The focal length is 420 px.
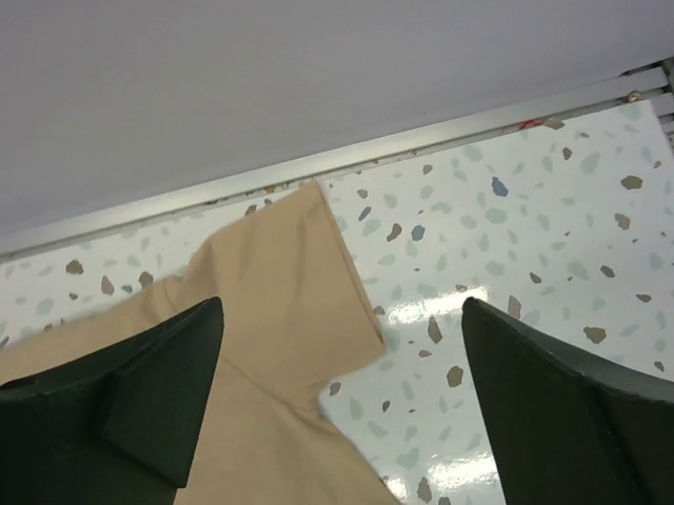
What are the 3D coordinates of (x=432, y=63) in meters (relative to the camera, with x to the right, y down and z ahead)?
(0.067, -0.152, 0.319)

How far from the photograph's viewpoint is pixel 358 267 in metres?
0.39

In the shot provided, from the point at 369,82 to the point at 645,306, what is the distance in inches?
12.42

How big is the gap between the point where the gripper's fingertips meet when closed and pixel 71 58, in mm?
217

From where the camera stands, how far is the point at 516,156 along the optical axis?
401mm

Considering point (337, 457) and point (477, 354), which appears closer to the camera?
point (477, 354)

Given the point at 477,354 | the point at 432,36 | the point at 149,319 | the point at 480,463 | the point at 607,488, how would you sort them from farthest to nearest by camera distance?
the point at 149,319 → the point at 480,463 → the point at 432,36 → the point at 477,354 → the point at 607,488

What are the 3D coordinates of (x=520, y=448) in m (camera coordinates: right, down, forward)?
(0.043, 0.047, 0.101)

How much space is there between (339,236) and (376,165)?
81mm

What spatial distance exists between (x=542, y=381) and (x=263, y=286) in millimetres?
329

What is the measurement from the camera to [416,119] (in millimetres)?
401

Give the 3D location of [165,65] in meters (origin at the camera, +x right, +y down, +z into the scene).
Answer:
(-0.111, -0.119, 0.253)

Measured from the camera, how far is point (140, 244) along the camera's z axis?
0.41 metres

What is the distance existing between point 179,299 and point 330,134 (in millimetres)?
213

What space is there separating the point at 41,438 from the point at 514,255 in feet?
1.26

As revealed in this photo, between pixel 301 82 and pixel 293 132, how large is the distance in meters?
0.07

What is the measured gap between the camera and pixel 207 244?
0.41 metres

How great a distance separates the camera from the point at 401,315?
1.259ft

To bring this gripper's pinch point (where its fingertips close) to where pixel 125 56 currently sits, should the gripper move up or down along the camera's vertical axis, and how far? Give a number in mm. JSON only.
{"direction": "up", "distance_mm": 136}

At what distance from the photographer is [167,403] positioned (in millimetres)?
103

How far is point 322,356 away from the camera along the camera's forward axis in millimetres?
382

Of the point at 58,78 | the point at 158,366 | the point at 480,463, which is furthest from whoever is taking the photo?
the point at 480,463

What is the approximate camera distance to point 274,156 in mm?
400

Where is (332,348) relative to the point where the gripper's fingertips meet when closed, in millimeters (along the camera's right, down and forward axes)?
(-11, 65, 233)

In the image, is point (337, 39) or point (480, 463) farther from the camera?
point (480, 463)

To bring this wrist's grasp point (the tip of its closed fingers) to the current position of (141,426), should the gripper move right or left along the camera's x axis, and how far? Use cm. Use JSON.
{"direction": "left", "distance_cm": 4.3}

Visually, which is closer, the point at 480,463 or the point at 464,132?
the point at 480,463
